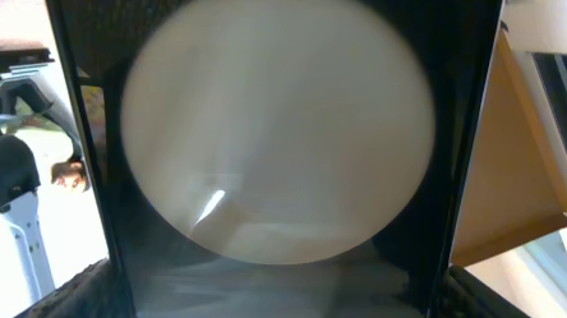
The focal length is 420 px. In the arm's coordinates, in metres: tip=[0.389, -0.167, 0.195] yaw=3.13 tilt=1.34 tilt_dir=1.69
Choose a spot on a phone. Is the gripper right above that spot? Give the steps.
Phone: at (275, 138)
Where the gripper would land: (283, 285)
Gap right in the image ≈ 0.016 m
Gap up in the image ≈ 0.011 m
Image right, in the arm's axes = (cos(yaw), sin(yaw)) = (cos(3.13), sin(3.13)) = (-1.000, 0.012)
Image up, in the arm's axes = (-sin(yaw), cos(yaw)) = (-0.012, -1.000)
Move = gap right × image right + gap up × image up = 0.016 × (-1.000, 0.012) + 0.011 × (-0.012, -1.000) = (-0.016, -0.011) m
New position = tip + move = (0.389, -0.167) + (-0.016, -0.011) = (0.373, -0.178) m
Distance to move = √((-0.016)² + (-0.011)²) = 0.019 m
Lined up (within 0.02 m)? 0.019 < 0.02, so yes
